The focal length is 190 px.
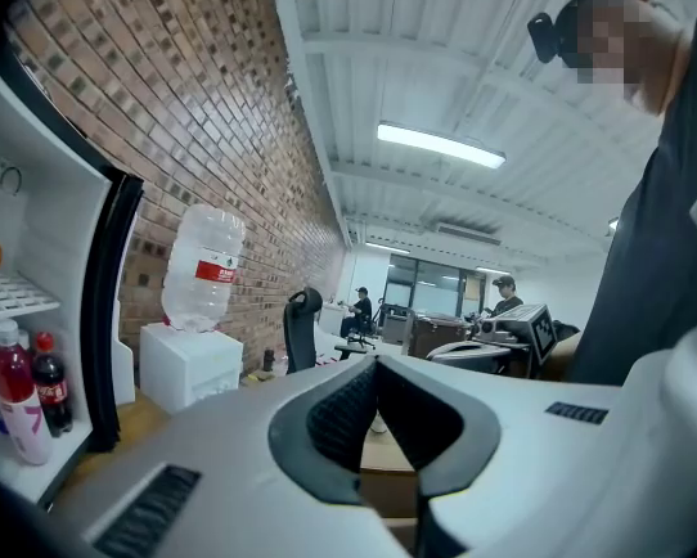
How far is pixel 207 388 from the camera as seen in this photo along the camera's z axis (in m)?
0.58

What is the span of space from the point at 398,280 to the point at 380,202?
1.90m

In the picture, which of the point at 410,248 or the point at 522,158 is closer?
the point at 522,158

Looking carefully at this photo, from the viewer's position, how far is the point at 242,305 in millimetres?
1328

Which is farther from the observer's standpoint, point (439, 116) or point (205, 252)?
point (439, 116)

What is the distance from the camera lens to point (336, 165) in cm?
254.6

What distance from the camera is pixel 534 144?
118.9cm

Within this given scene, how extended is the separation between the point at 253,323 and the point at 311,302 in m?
0.67

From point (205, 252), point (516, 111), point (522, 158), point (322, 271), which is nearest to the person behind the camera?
point (205, 252)

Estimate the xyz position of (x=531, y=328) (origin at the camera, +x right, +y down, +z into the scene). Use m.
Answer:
(0.220, 0.068, 0.176)

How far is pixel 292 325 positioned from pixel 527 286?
5569 millimetres

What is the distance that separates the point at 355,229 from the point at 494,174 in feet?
9.86

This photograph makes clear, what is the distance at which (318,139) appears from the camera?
5.483 feet

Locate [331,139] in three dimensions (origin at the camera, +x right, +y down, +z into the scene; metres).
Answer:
(-0.264, -1.799, 2.141)

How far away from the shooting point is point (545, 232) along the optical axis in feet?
8.53

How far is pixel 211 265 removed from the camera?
606 millimetres

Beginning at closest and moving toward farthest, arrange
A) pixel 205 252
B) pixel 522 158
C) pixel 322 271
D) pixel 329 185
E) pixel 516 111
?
pixel 205 252 < pixel 516 111 < pixel 522 158 < pixel 329 185 < pixel 322 271

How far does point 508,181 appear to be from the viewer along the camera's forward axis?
1.91m

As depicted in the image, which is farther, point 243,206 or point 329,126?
point 329,126

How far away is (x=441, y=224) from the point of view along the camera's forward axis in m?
3.40

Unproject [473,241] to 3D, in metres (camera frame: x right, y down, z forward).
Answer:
(2.553, -0.737, 3.412)

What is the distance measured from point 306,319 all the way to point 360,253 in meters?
3.41

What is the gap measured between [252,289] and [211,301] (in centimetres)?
81.3
